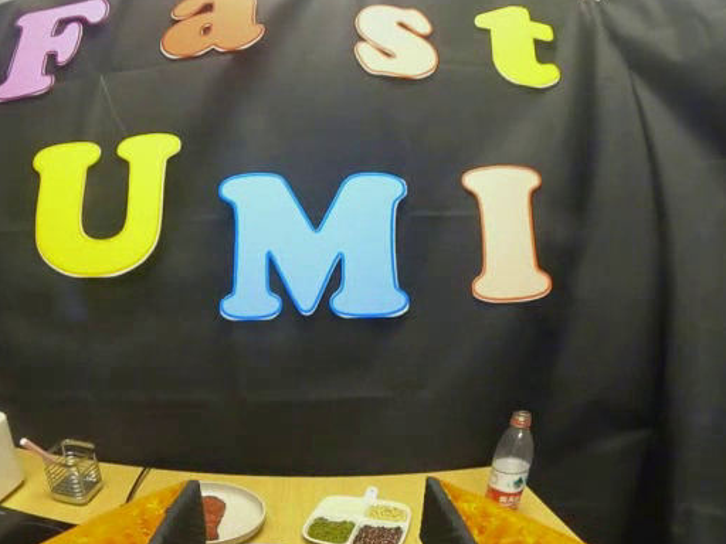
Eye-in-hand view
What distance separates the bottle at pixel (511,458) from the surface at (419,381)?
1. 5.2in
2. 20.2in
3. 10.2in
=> 3.
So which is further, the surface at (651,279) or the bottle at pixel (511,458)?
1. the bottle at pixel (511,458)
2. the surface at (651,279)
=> 2.
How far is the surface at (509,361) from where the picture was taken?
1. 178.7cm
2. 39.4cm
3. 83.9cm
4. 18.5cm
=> 3.
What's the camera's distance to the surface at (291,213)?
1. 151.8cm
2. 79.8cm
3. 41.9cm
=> 2.
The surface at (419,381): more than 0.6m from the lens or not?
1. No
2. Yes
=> 2.
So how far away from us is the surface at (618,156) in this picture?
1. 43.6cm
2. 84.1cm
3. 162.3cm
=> 2.
